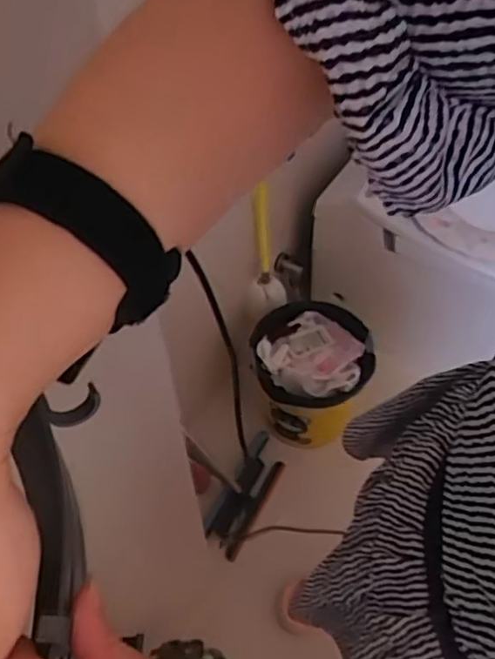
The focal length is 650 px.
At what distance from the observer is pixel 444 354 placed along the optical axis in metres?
1.768

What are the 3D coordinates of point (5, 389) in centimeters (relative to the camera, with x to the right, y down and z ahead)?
(-7.6, 1.9, 20.6)

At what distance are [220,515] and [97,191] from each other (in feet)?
4.318

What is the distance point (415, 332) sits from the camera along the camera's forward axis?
5.778 feet

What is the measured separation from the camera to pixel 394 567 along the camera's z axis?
1.539 feet

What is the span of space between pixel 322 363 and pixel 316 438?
0.254 meters

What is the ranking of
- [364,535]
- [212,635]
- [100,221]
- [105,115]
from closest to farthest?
[100,221], [105,115], [364,535], [212,635]

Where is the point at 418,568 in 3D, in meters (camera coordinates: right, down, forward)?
(0.123, 0.171, 0.449)

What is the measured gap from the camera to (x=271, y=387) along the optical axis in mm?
1430

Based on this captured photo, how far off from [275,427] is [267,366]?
0.184 metres

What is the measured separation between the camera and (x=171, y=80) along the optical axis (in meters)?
0.276

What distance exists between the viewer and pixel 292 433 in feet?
5.186

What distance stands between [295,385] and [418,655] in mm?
1021

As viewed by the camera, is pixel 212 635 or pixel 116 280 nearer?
pixel 116 280

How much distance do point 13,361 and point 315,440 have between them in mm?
1494

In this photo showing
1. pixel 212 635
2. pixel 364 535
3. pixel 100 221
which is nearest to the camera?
pixel 100 221

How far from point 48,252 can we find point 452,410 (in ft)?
1.343

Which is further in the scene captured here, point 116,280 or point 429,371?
point 429,371

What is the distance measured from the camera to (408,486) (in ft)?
1.622

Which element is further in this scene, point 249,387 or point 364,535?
point 249,387

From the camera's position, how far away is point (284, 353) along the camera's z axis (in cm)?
150.6

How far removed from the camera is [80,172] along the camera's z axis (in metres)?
0.223

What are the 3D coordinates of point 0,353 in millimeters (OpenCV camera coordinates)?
(-76, 8, 202)
